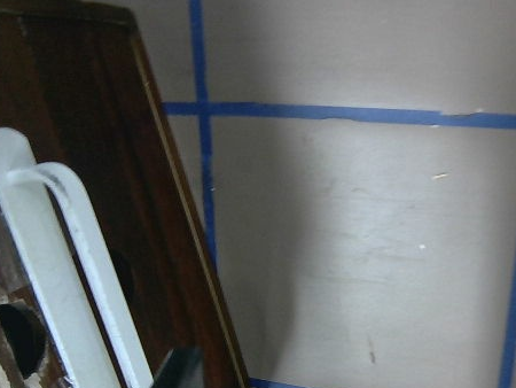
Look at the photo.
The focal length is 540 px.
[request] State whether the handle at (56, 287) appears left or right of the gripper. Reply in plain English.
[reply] To center on the handle at (56, 287), the arm must translate left.
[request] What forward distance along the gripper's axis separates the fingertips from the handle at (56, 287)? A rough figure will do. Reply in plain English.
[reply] The approach-axis offset between the TCP and the handle at (56, 287) is 11 centimeters.
